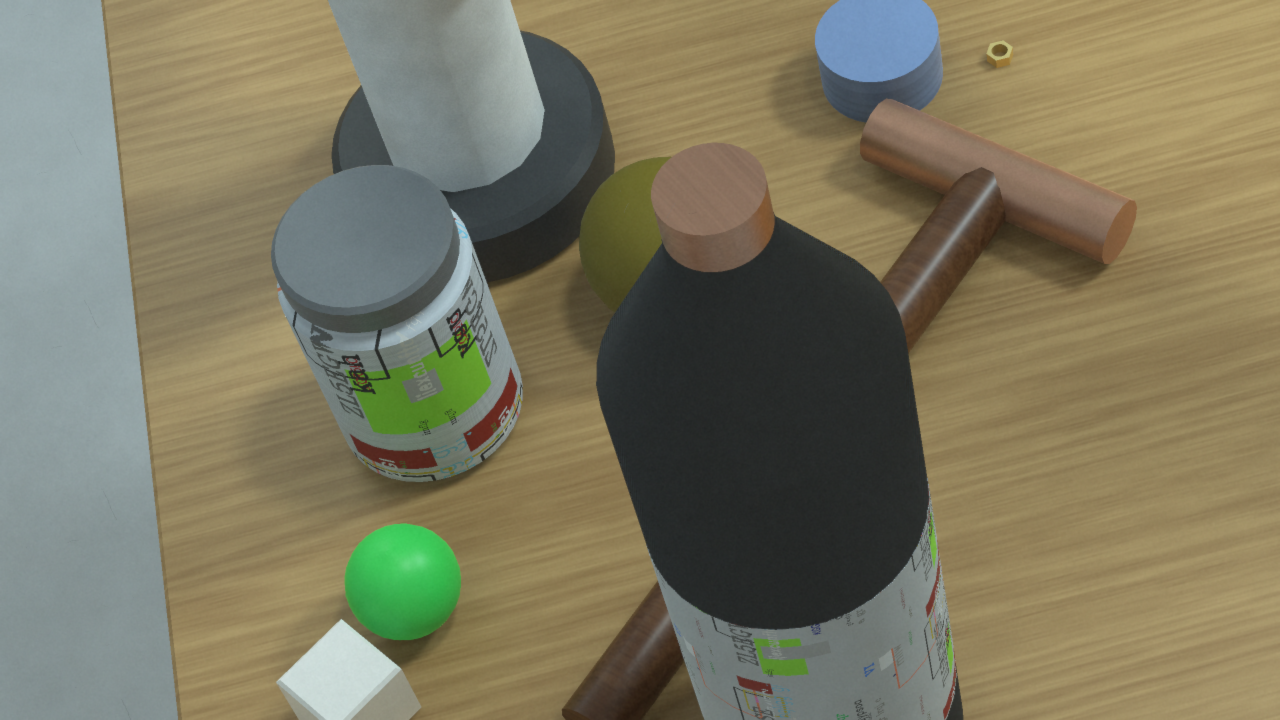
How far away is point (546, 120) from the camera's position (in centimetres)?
105.9

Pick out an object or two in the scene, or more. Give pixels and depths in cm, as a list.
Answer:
- ball [402, 582]: 94.2 cm
- bottle [777, 461]: 70.6 cm

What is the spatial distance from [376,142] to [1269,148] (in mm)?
358

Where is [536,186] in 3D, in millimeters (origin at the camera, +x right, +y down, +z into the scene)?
(-41, -69, 1041)

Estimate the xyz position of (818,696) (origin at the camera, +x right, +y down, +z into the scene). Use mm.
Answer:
(55, 104, 809)

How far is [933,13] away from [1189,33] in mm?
106

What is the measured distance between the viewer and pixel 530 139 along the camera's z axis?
1048 mm

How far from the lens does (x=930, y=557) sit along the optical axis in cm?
80.1

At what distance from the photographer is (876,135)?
3.417ft

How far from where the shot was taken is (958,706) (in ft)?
2.94

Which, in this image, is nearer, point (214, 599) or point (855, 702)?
point (855, 702)

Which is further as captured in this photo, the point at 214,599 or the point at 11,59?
the point at 11,59

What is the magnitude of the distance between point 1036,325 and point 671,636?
0.20 metres

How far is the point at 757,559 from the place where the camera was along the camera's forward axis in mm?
740

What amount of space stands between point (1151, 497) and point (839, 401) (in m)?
0.28

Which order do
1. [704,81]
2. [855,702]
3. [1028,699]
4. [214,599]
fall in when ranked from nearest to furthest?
[855,702] < [1028,699] < [214,599] < [704,81]

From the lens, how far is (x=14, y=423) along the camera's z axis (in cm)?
219.5

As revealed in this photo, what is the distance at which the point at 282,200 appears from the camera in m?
1.11
